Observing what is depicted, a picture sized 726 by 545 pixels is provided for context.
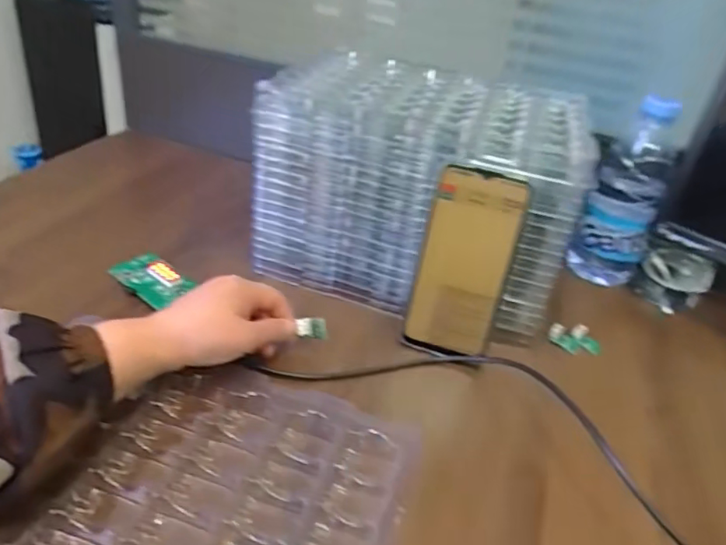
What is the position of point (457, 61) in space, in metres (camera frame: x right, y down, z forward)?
(0.120, -0.267, 0.704)

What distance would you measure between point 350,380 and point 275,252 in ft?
0.522

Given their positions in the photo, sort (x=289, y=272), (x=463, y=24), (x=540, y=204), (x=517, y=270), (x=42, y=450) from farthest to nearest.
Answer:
1. (x=463, y=24)
2. (x=289, y=272)
3. (x=517, y=270)
4. (x=540, y=204)
5. (x=42, y=450)

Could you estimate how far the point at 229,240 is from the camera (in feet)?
1.927

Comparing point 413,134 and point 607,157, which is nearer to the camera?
point 413,134

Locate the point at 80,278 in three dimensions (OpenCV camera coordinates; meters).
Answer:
(-0.261, 0.005, 0.514)

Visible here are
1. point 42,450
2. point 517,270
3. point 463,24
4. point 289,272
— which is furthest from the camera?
point 463,24

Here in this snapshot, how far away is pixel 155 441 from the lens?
14.61 inches

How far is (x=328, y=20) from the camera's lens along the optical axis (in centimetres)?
77.8

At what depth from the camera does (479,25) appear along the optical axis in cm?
62.9

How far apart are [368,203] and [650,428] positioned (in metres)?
0.292

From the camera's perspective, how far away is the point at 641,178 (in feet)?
1.827

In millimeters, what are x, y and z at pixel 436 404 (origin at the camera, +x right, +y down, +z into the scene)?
(59, 106, 445)

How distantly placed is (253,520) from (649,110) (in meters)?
0.481

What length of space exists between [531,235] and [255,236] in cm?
25.4

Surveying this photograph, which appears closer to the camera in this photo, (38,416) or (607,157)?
(38,416)

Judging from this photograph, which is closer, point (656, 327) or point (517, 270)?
point (517, 270)

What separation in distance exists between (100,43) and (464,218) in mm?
1426

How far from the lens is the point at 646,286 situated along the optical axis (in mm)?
594

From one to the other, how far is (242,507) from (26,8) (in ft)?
5.438

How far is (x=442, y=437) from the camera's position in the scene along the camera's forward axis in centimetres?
42.8

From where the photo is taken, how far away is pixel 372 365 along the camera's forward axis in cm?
46.2

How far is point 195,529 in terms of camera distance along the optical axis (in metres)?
0.326
